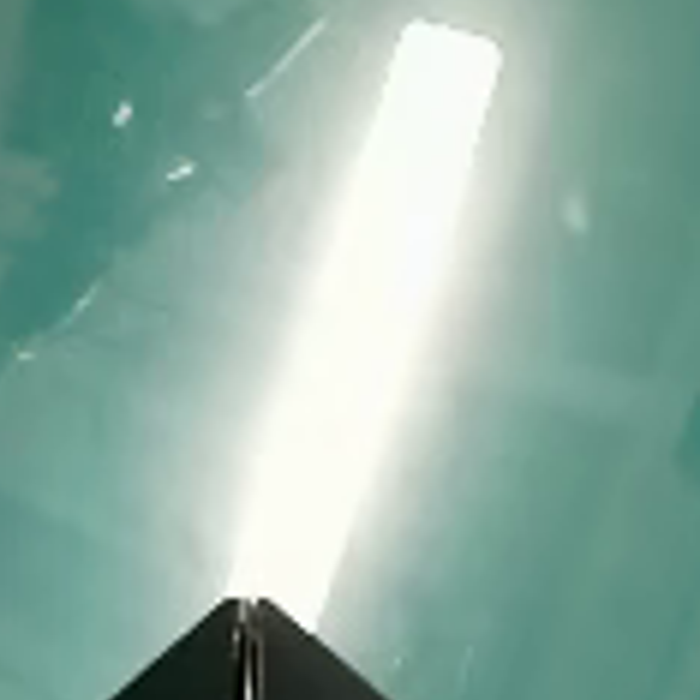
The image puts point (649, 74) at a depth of 35.8 cm.
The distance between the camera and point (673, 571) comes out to 36.2 cm.
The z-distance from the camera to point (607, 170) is 36.3 cm.
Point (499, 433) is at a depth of 37.5 cm.
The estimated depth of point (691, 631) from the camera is 36.2 cm.
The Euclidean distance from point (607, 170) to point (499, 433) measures 7.3 cm.
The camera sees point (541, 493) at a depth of 37.2 cm.
